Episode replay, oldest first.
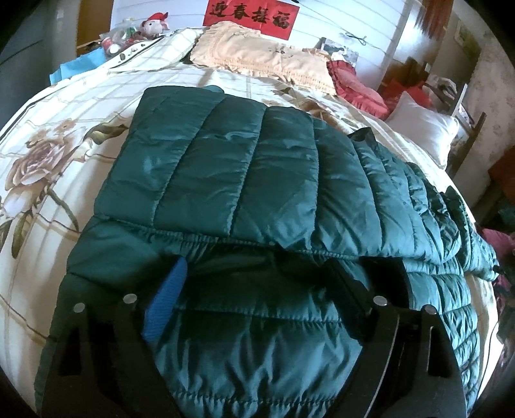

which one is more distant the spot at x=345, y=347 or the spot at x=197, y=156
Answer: The spot at x=197, y=156.
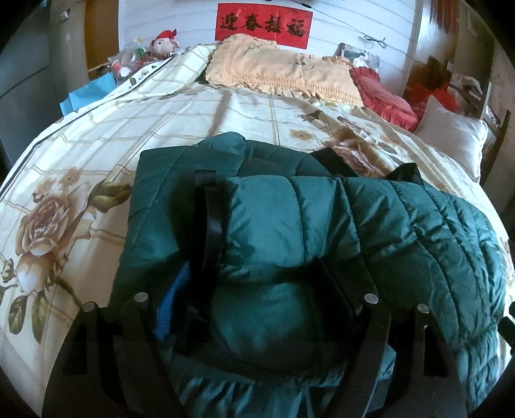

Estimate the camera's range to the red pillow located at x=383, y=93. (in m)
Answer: 0.635 m.
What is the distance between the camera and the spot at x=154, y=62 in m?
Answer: 0.592 m.
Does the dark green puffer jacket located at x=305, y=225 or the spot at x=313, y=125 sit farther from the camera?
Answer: The spot at x=313, y=125.
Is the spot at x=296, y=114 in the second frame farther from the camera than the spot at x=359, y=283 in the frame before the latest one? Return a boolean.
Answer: True
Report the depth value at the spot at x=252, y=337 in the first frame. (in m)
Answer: 0.081 m.
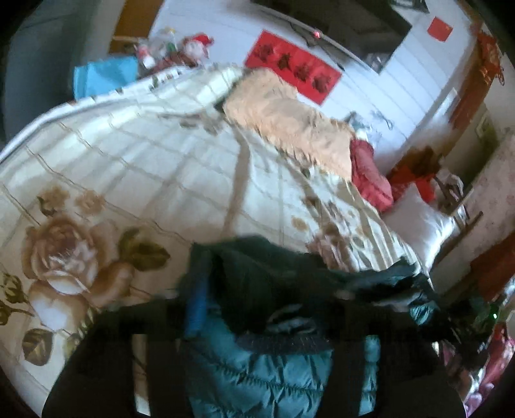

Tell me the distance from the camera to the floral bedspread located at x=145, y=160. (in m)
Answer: 0.330 m.
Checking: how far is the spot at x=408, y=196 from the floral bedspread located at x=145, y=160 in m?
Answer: 1.212 m.
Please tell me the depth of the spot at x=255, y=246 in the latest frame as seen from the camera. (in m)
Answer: 0.253 m.
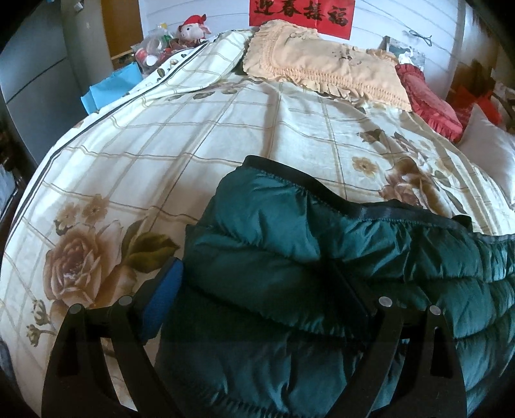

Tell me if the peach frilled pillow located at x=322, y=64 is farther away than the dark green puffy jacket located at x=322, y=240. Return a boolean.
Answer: True
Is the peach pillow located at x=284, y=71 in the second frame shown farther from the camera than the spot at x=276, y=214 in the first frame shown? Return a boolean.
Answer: True
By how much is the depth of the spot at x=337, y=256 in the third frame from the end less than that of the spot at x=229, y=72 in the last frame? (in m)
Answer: 0.486 m.
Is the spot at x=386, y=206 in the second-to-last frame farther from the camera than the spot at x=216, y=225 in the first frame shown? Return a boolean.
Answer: True
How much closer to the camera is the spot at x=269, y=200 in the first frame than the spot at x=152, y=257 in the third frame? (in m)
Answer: 0.113 m.
